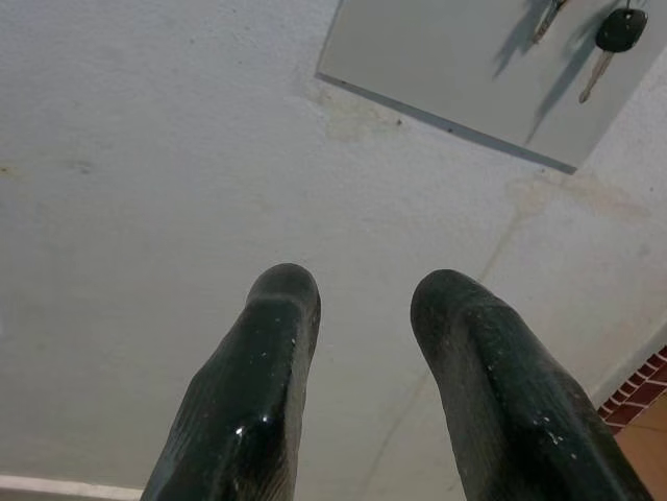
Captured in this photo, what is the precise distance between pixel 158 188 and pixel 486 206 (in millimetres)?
351

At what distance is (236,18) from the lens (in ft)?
1.173

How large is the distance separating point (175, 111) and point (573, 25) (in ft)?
1.208

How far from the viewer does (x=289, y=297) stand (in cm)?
8.1

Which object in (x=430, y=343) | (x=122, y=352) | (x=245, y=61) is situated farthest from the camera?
(x=122, y=352)

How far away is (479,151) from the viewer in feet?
1.431

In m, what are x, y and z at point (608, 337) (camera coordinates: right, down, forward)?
(0.384, 0.125, 0.601)

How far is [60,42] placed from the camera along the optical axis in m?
0.355

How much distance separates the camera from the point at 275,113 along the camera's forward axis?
403 millimetres

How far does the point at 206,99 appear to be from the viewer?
39.1 cm

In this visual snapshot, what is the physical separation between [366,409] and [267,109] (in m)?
0.449

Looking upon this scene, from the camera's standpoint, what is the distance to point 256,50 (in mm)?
372

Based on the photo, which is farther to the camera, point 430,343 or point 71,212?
point 71,212

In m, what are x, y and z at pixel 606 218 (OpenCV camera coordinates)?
(0.313, -0.036, 0.495)

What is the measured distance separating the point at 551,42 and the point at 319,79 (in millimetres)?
213

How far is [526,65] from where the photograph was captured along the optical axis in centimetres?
39.1

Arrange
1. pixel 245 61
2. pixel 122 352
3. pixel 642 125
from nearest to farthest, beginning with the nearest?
pixel 245 61, pixel 642 125, pixel 122 352

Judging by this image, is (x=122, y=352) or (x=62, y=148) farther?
(x=122, y=352)

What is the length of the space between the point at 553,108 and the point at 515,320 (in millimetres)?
415

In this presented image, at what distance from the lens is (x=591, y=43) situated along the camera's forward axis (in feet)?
1.262

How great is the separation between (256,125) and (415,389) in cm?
42.9

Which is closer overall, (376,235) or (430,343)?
(430,343)

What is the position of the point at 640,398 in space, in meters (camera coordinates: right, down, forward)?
(0.456, 0.224, 0.638)
